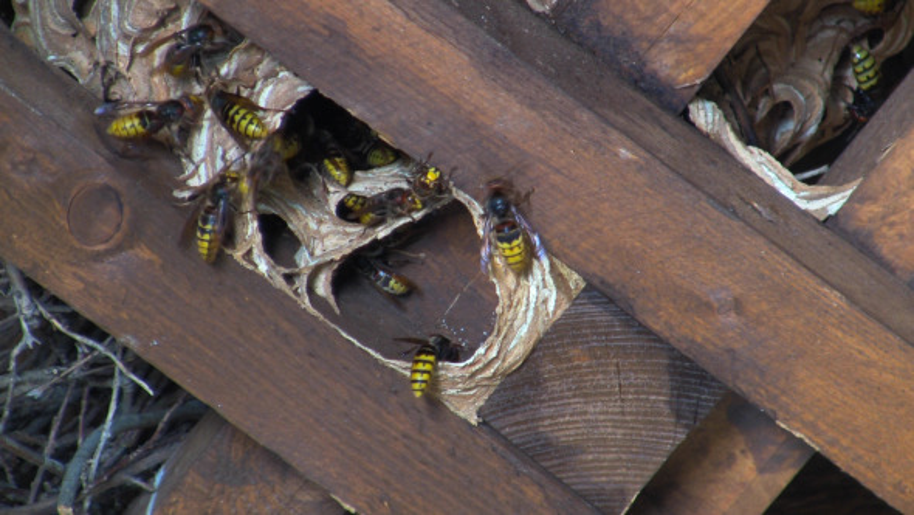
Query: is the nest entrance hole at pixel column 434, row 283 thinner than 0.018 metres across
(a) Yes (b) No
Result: b
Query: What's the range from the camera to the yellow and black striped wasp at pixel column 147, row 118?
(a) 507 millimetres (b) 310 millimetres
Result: b
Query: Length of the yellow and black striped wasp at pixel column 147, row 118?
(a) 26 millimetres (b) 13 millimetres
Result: a
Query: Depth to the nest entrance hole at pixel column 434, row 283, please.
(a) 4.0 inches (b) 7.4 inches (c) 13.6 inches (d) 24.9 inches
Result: c
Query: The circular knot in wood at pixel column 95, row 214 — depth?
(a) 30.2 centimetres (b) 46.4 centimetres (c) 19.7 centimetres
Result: a
